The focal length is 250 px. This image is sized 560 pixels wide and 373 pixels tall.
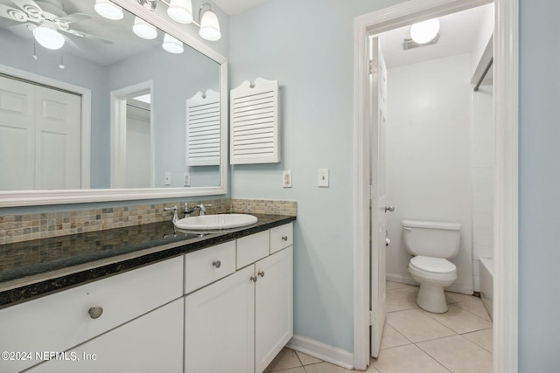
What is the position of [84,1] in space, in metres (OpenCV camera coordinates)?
(-0.89, -0.84, 1.14)

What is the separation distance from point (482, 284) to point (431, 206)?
81 cm

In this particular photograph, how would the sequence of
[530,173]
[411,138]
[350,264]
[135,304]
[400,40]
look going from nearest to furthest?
[135,304] < [530,173] < [350,264] < [400,40] < [411,138]

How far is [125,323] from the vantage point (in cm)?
74

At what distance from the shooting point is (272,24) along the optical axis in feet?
5.81

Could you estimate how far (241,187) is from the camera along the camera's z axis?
6.23 ft

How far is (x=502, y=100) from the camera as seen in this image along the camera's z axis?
115cm

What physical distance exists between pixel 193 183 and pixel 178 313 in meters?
0.92

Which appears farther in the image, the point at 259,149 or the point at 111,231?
the point at 259,149

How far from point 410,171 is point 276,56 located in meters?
1.92

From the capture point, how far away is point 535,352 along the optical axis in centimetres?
112

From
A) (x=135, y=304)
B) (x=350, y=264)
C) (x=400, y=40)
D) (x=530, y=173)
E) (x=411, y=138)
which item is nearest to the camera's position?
(x=135, y=304)

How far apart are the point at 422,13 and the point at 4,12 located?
1847 mm

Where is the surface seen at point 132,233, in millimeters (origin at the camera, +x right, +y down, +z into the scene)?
(-639, 205, 1083)

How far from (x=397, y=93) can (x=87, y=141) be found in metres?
2.88

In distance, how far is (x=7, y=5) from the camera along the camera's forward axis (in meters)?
0.93

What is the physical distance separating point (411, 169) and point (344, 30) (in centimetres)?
179

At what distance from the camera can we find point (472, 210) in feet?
8.13

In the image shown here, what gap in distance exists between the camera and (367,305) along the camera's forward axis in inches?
59.7

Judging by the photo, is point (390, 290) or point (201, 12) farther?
point (390, 290)

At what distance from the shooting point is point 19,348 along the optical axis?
1.81 feet

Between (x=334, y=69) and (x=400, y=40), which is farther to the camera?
(x=400, y=40)

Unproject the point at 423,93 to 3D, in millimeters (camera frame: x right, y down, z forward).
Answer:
(1538, -991, 2672)
